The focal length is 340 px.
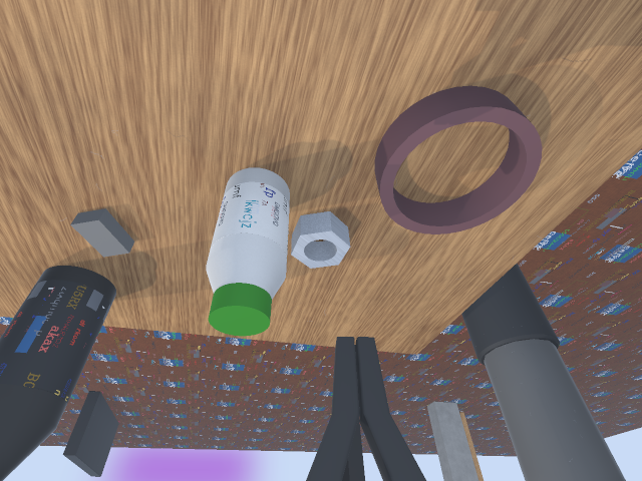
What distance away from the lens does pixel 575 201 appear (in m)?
0.249

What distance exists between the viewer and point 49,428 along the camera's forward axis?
23.2 centimetres

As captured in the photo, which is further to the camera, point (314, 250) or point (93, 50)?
point (314, 250)

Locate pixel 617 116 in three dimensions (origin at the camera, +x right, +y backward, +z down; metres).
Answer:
(0.175, -0.200, -0.073)

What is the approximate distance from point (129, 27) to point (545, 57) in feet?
0.675

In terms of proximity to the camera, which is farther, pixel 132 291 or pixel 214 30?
pixel 132 291

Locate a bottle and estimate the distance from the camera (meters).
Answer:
[249, 252], 0.172 meters

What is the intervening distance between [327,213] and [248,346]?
1.921 metres

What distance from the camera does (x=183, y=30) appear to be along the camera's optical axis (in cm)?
16.1

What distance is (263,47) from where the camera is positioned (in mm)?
167

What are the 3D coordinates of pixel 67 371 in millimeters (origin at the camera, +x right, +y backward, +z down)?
(-185, -248, 96)

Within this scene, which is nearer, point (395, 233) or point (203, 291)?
point (395, 233)

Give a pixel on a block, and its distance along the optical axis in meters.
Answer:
[103,232], 0.241 meters

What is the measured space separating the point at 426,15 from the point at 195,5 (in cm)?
10.7

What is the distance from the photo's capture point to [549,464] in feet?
0.984

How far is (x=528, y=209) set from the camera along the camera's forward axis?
254 millimetres

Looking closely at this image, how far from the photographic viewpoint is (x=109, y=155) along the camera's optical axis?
20.9 centimetres

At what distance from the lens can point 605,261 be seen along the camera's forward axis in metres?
1.499

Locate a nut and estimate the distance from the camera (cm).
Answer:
(320,250), 26.7 cm

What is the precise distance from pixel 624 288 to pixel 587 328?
1.352 ft
